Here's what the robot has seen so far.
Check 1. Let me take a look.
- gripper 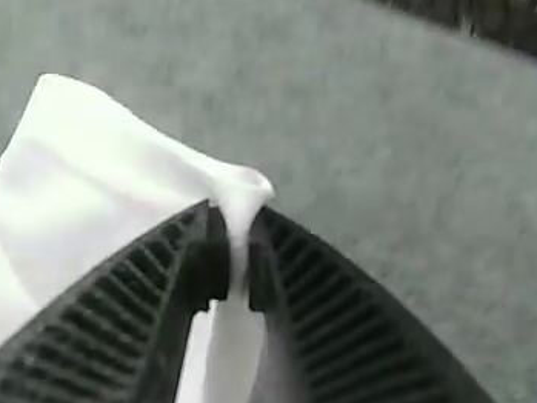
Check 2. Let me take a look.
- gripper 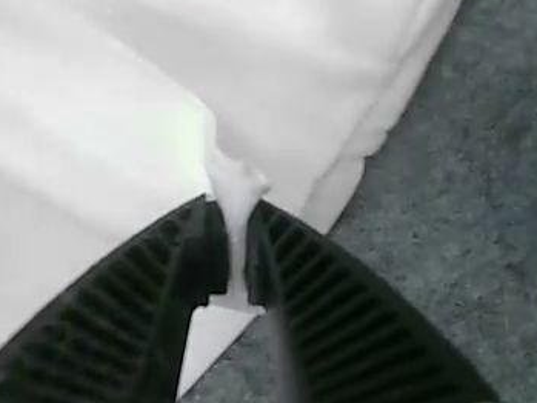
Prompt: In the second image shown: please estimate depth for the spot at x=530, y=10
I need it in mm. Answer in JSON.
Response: {"result_mm": 147}

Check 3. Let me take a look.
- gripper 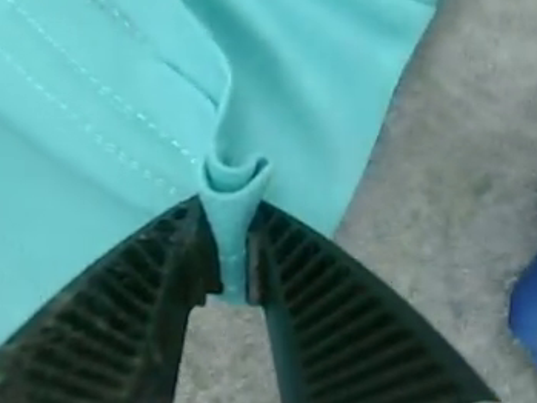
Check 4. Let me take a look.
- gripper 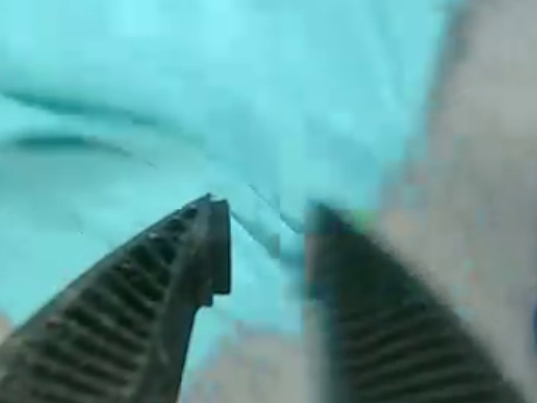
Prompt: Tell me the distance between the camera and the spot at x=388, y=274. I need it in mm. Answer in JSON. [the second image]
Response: {"result_mm": 173}

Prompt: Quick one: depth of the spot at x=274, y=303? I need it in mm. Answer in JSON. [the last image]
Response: {"result_mm": 212}

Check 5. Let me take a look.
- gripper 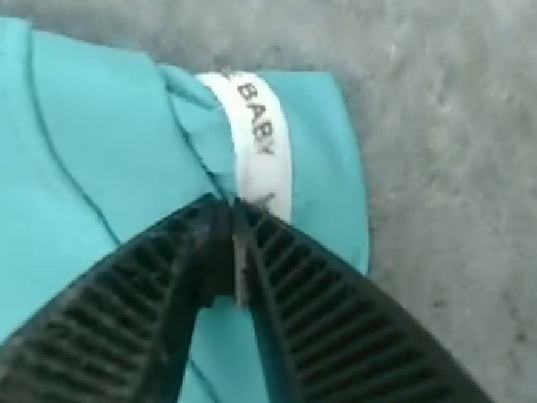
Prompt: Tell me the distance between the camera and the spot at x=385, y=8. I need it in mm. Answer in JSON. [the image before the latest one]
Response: {"result_mm": 195}

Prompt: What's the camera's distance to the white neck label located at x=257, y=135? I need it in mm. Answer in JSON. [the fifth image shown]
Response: {"result_mm": 120}

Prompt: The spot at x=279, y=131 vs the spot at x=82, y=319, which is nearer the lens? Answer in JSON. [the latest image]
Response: {"result": "spot at x=82, y=319"}

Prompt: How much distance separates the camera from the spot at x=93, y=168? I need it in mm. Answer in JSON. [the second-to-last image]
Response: {"result_mm": 198}

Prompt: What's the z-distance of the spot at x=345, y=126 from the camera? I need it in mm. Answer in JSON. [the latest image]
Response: {"result_mm": 125}

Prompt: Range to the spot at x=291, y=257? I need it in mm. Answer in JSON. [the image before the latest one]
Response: {"result_mm": 209}

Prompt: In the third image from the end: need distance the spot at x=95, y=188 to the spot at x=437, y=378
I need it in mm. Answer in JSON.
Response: {"result_mm": 99}

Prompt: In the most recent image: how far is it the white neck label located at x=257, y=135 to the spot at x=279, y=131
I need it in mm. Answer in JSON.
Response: {"result_mm": 4}

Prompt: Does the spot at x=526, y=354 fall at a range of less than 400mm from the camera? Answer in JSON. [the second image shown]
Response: {"result": true}

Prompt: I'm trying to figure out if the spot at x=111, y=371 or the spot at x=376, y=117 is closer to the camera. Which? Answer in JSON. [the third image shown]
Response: {"result": "spot at x=111, y=371"}

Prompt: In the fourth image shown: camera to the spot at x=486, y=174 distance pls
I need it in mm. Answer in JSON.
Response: {"result_mm": 210}

